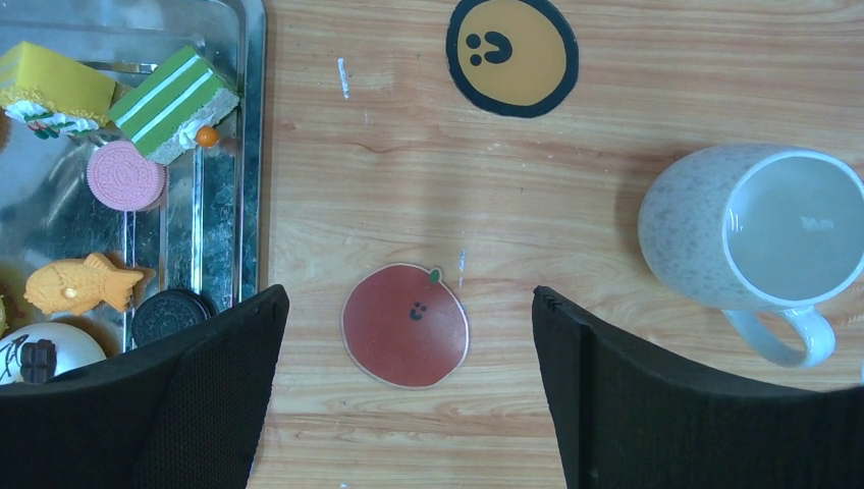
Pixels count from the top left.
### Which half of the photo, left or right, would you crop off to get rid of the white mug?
right

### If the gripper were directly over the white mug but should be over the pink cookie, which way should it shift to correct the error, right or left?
left

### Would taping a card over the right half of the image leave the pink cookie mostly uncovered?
yes

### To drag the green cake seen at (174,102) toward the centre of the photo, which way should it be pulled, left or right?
right

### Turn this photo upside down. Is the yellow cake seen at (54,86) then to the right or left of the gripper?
right

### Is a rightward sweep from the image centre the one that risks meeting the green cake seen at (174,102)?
no

